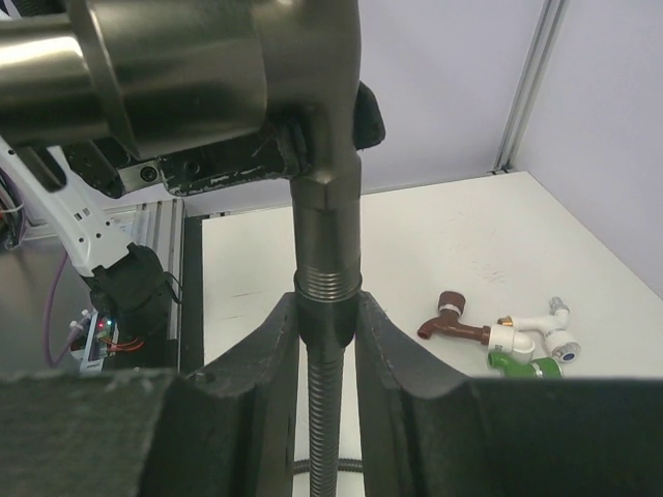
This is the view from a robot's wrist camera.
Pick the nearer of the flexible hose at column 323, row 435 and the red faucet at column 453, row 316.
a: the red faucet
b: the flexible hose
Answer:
b: the flexible hose
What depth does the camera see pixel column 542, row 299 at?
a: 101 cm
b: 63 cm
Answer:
b: 63 cm
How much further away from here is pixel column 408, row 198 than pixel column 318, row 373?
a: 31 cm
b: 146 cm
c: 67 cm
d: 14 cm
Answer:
c: 67 cm
